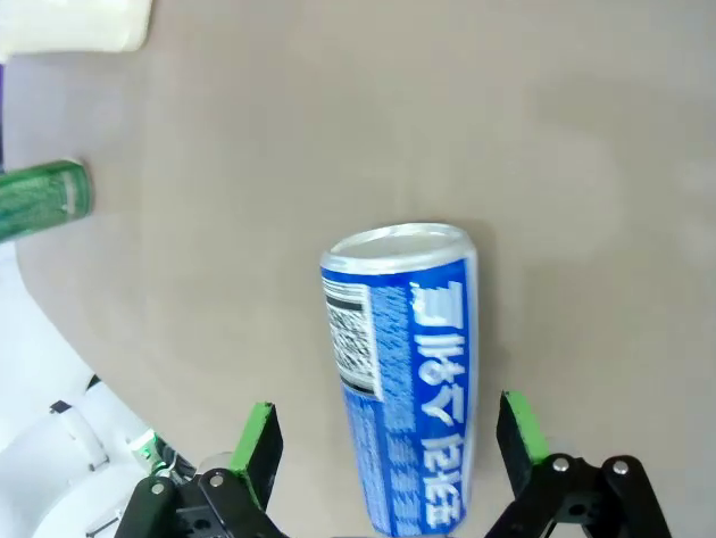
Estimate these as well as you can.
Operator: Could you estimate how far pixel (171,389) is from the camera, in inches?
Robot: around 12.2 inches
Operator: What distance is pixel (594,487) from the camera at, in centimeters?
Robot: around 8.3 centimeters
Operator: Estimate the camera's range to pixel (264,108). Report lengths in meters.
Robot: around 0.181 meters
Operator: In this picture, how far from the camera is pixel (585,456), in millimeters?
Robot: around 154 millimeters
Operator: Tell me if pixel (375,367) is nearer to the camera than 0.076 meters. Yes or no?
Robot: no
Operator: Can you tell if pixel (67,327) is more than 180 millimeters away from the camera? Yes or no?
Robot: yes
